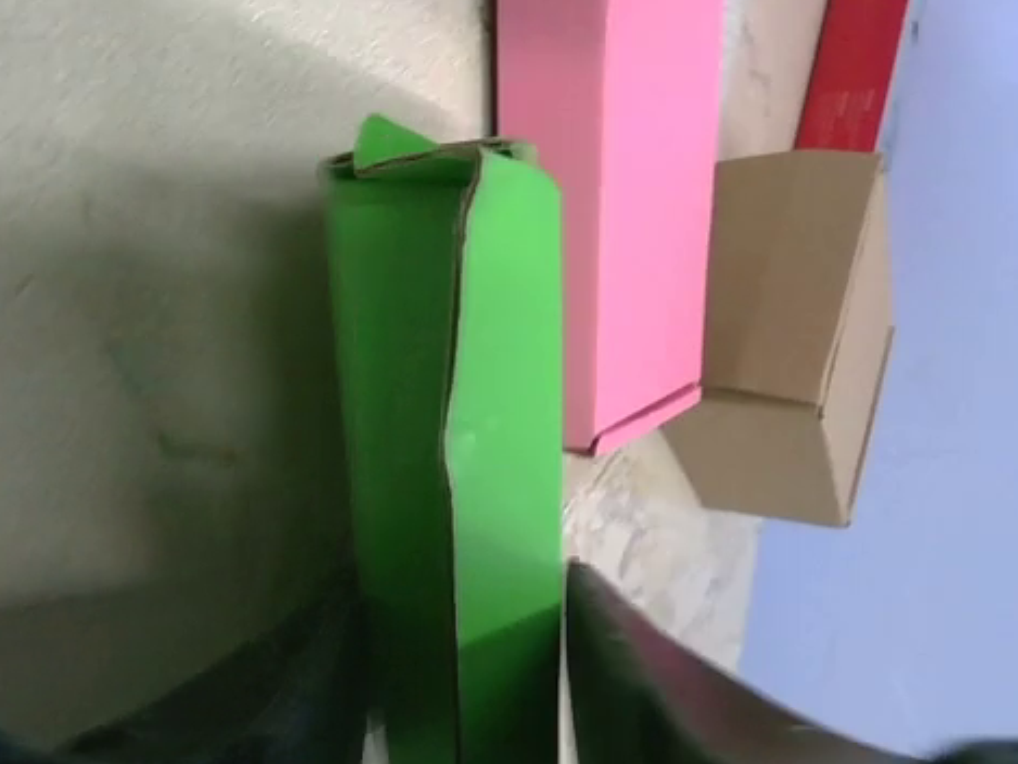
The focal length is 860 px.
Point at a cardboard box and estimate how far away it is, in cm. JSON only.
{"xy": [773, 443], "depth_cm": 30.3}
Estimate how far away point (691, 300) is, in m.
0.26
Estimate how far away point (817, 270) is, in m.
0.29
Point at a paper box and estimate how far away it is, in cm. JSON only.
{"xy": [441, 231], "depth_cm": 11.1}
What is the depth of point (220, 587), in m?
0.15
